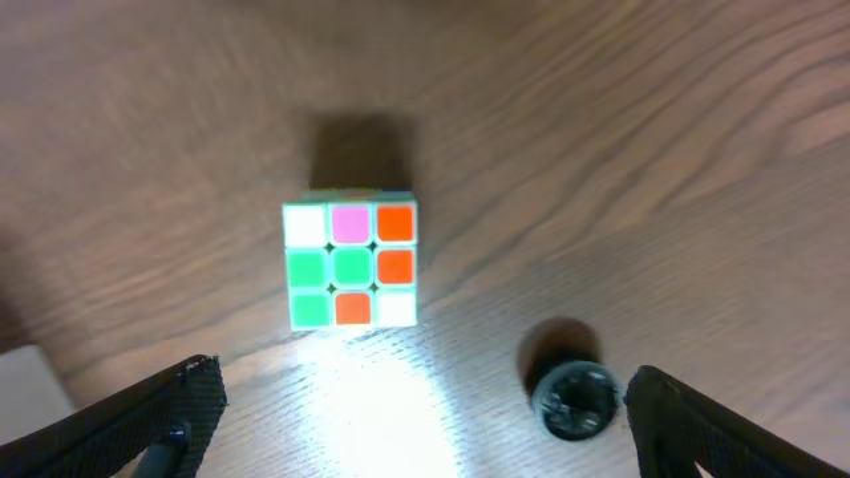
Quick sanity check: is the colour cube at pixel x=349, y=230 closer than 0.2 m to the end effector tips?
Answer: Yes.
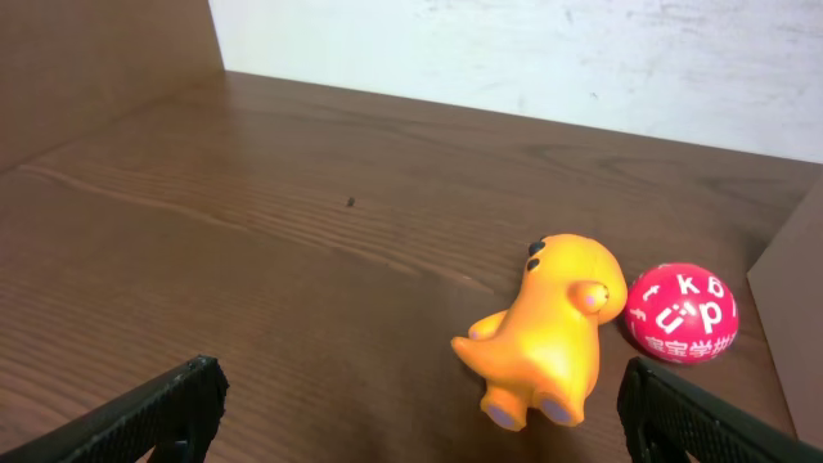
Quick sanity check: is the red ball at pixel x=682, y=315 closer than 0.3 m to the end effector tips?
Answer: Yes.
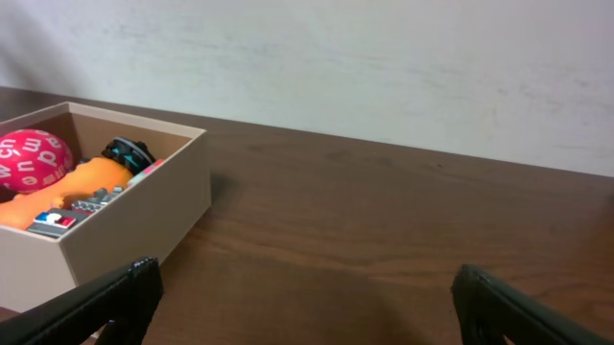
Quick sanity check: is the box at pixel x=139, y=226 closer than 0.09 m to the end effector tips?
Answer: No.
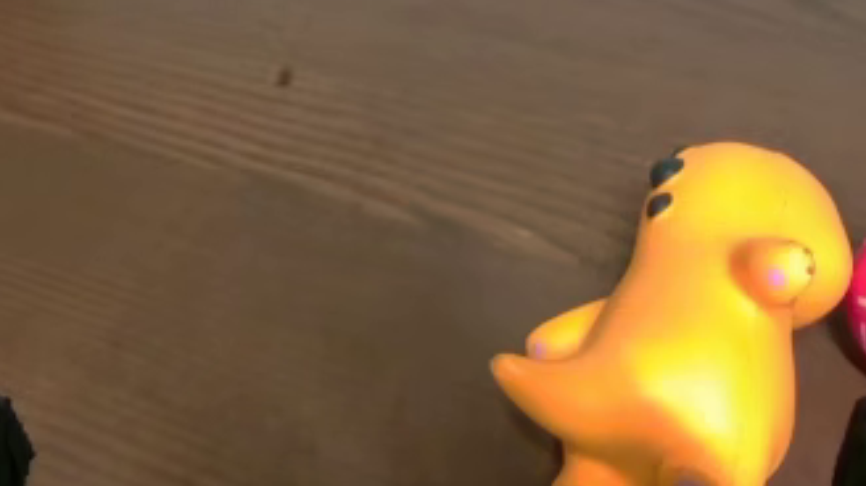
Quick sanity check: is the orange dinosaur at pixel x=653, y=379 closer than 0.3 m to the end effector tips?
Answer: Yes.
